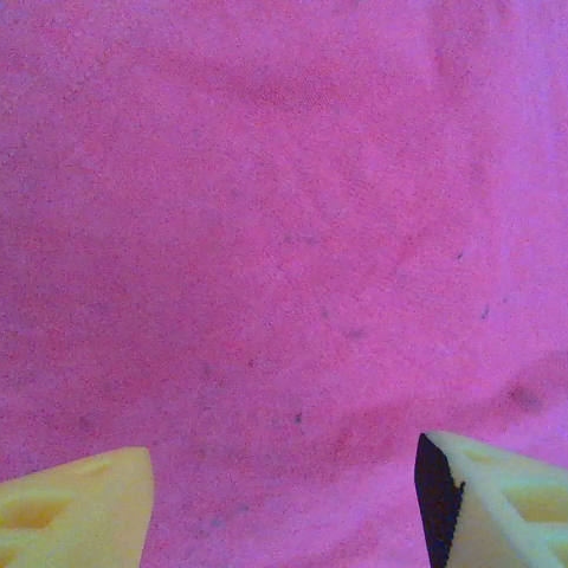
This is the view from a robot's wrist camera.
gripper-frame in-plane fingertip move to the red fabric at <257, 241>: 0.008 m left, 0.025 m up.
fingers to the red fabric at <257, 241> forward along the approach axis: 0.057 m.
